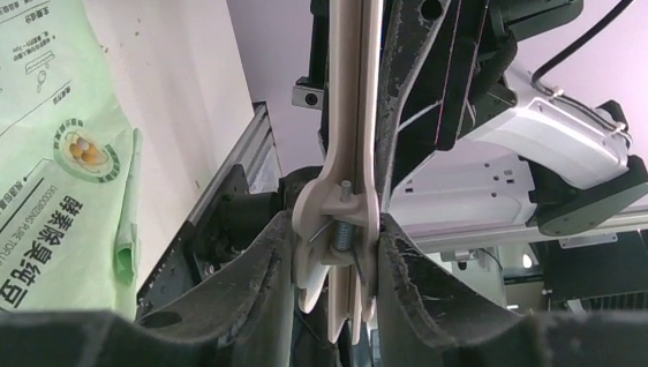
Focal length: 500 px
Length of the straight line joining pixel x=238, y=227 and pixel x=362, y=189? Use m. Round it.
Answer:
0.43
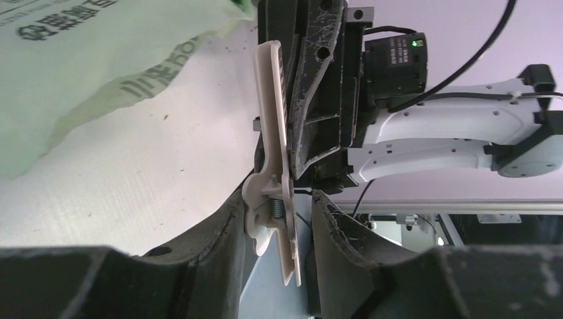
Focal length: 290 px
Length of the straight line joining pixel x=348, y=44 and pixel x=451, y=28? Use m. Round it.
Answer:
0.62
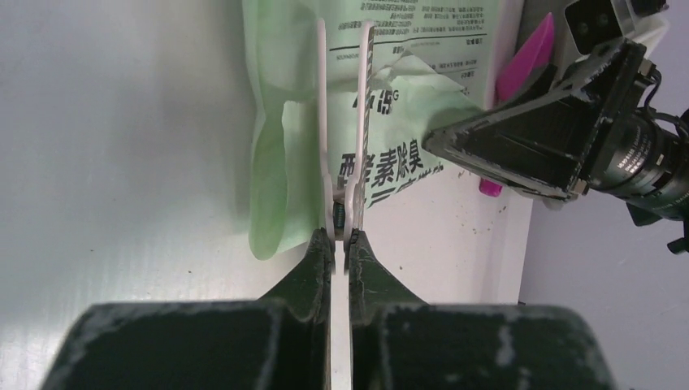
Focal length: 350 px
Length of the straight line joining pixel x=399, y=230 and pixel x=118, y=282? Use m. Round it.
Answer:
0.21
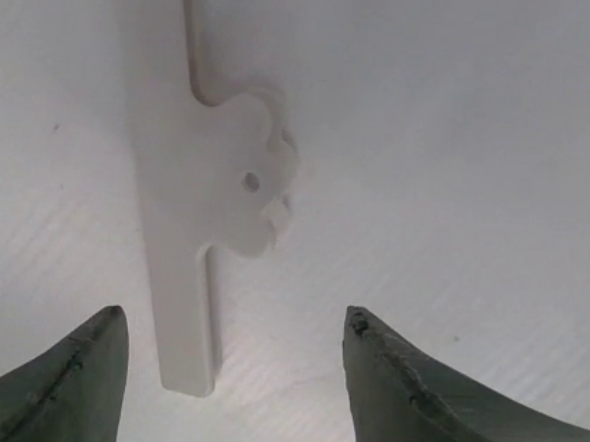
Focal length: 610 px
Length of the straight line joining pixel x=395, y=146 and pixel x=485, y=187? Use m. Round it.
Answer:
0.03
